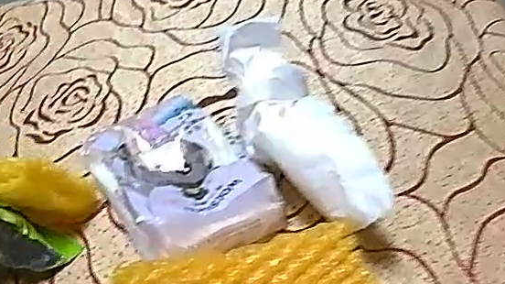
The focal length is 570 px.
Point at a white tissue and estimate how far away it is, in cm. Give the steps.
Position in the image: (293, 129)
Edges: (256, 157), (329, 104)
Size in the image = √((329 - 256)² + (157 - 104)²) = 90 px
True size ≈ 3.1 cm
Distance = focal length · true size / size in the image = 570 · 3.1 / 90 = 19.6 cm
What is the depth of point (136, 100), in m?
0.278
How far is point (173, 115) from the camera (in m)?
0.227
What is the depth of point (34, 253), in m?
0.189
